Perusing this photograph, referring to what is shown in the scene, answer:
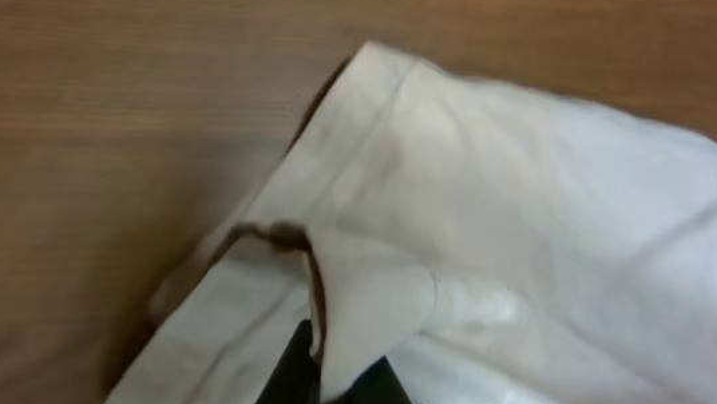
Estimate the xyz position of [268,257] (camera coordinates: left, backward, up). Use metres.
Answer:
(0.047, -0.223, -0.028)

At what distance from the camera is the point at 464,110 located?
10.41 inches

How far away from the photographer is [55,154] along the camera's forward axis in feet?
0.647

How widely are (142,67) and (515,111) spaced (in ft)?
0.705

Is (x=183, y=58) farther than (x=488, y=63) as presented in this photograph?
No

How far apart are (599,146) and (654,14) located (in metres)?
0.108

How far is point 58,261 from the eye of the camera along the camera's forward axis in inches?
7.69

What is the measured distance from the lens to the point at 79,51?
0.663 feet

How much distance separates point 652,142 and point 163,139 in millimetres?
305

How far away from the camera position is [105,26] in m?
0.206

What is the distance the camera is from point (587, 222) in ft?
0.942

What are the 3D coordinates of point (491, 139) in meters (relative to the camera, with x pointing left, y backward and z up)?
(-0.082, -0.271, 0.038)

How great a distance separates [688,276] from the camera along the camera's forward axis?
1.011ft

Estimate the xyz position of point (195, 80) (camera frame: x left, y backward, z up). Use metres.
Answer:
(0.084, -0.217, 0.062)

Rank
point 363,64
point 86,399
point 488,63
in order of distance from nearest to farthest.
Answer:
point 86,399, point 363,64, point 488,63

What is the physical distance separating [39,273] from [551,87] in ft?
0.990

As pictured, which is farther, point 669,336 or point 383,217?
point 669,336

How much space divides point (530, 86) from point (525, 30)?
3.6 centimetres

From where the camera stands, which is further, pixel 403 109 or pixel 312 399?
pixel 403 109

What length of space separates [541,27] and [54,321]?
0.318 m

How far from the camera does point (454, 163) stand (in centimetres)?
26.4

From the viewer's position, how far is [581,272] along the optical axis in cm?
28.5

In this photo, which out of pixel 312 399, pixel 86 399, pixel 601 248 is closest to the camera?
pixel 312 399
